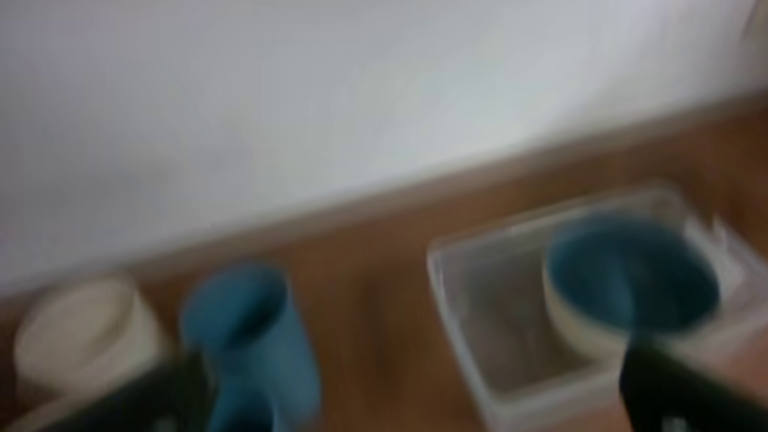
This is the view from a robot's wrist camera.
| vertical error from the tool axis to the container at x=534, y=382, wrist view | Down: 29.8 centimetres |
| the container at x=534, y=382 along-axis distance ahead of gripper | 26.4 centimetres |
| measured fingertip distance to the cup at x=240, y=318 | 36.6 centimetres |
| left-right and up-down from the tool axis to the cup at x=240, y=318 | Left: 17.4 centimetres, down: 20.0 centimetres |
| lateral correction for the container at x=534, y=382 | Right |
